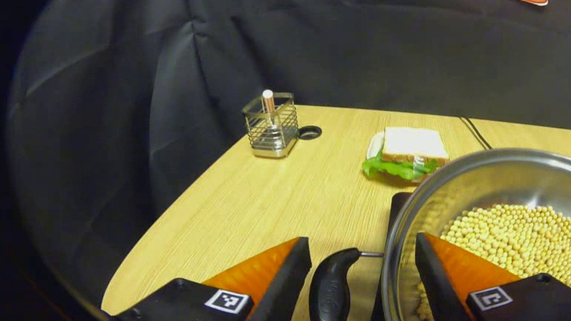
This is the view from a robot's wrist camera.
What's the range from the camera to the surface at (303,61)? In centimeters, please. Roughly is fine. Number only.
58
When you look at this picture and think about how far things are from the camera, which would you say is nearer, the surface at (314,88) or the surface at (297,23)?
surface at (297,23)
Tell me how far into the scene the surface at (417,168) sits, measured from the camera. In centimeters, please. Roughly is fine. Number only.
31
